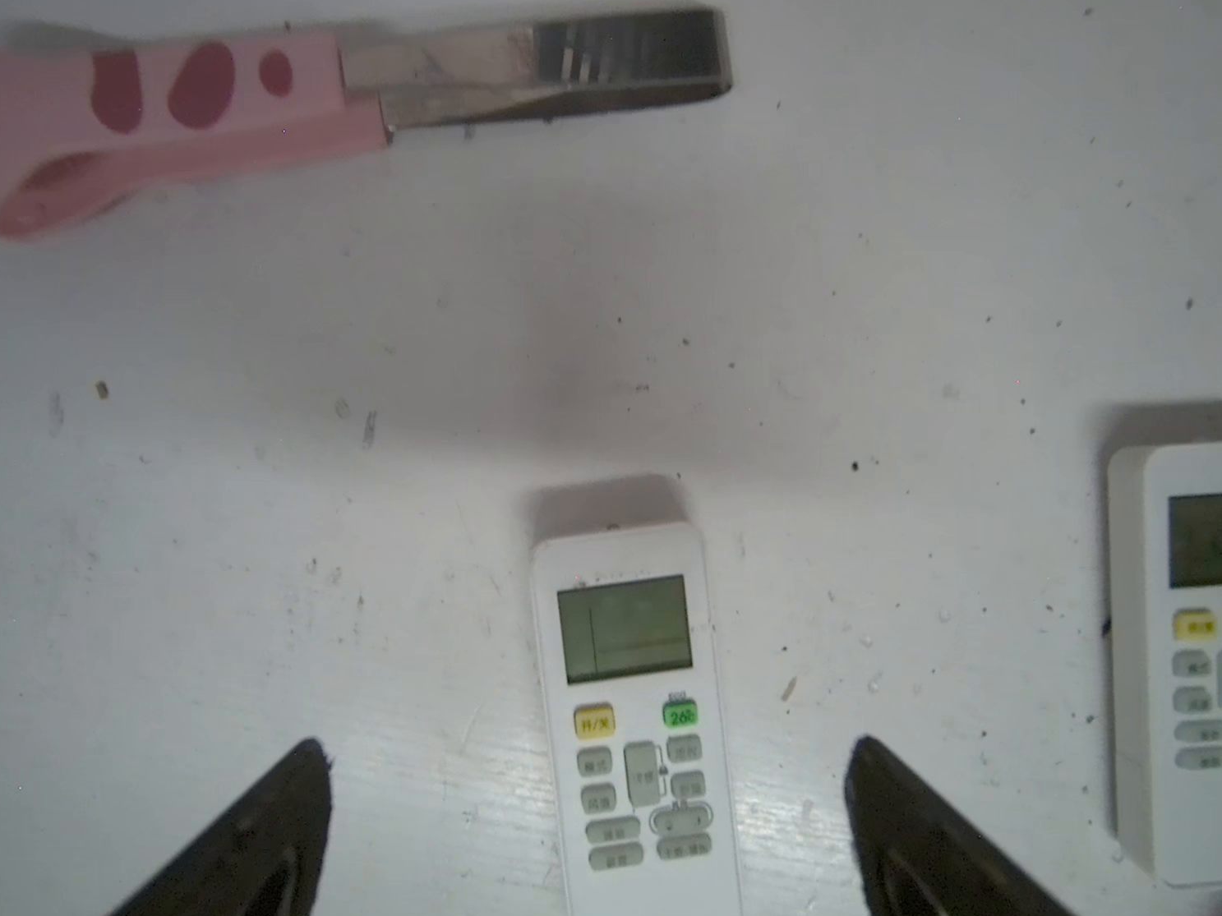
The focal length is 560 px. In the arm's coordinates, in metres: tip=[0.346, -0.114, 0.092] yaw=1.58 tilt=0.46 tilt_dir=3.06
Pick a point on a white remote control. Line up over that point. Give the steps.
White remote control: pixel (626, 655)
Spot straight below the gripper: (567, 628)
Gap right in the picture ≈ 0.018 m
Gap up in the picture ≈ -0.008 m
Picture right, in the arm's axes = (cos(yaw), sin(yaw)) = (cos(1.58), sin(1.58)) = (-0.009, 1.000)
Picture up, in the arm's axes = (-sin(yaw), cos(yaw)) = (-1.000, -0.009)
Move = gap right * picture right + gap up * picture up = 0.018 * (-0.009, 1.000) + (-0.008) * (-1.000, -0.009) = (0.008, 0.018) m
New position = tip + move = (0.346, -0.114) + (0.008, 0.018) = (0.354, -0.096) m
Distance to move = sqrt(0.008^2 + 0.018^2) = 0.01970 m
Lined up already (within 0.02 m)? 0.01970 < 0.02, so yes
